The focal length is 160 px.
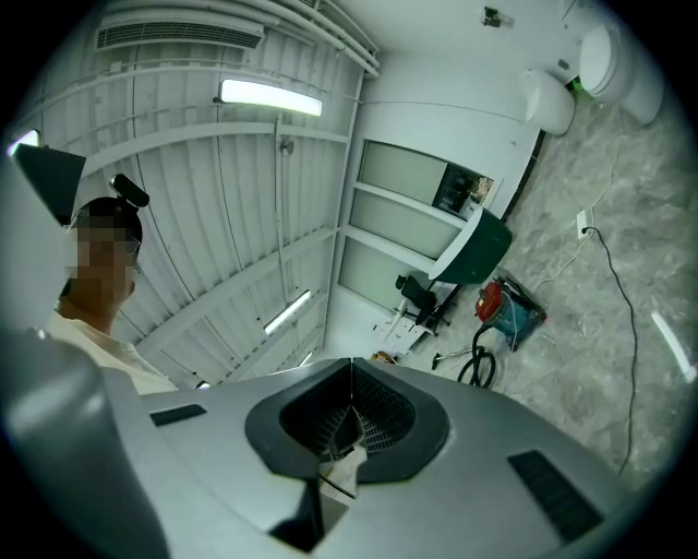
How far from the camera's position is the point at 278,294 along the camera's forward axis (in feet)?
9.729

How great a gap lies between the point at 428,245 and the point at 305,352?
4.869 meters

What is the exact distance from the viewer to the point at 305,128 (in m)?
1.531

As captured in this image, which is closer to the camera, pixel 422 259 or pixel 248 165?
pixel 248 165

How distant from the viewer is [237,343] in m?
2.476

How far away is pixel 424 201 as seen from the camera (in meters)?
2.510

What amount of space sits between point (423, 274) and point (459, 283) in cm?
106.6

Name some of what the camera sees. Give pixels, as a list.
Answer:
- vacuum cleaner (507, 305)

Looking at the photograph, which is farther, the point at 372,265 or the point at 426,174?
the point at 372,265

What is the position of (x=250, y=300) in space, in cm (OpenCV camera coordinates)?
(-156.5, 32.4, 239.3)

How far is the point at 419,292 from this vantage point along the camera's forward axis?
9.776 ft

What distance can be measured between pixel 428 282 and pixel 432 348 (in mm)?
1318

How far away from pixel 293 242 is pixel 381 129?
236.1cm

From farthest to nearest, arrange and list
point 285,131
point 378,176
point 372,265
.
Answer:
1. point 372,265
2. point 378,176
3. point 285,131

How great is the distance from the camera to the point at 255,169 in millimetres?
1510

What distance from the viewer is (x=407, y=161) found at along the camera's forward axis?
7.515ft

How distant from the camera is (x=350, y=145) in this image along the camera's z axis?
244.4 cm

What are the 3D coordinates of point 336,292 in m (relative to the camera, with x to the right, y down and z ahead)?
(-0.349, 0.330, 4.648)
